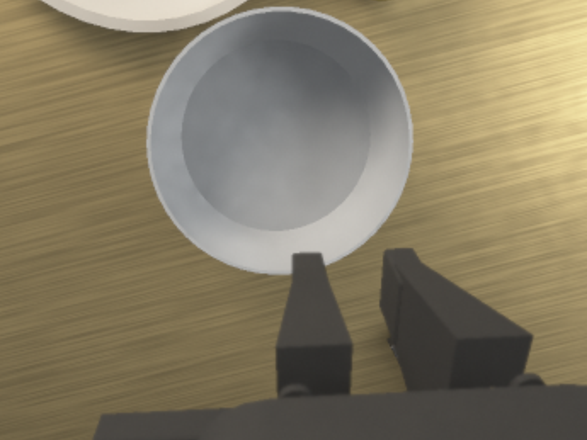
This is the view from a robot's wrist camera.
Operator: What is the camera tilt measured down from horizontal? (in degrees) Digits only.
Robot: 72
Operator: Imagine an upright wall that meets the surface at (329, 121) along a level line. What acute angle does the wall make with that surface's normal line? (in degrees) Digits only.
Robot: 0
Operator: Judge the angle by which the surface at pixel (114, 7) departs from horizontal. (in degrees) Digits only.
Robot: 33
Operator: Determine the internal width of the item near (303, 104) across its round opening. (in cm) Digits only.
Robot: 11.1
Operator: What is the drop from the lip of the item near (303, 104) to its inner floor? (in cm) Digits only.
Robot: 3.4
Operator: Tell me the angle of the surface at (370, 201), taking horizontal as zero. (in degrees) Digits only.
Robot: 74
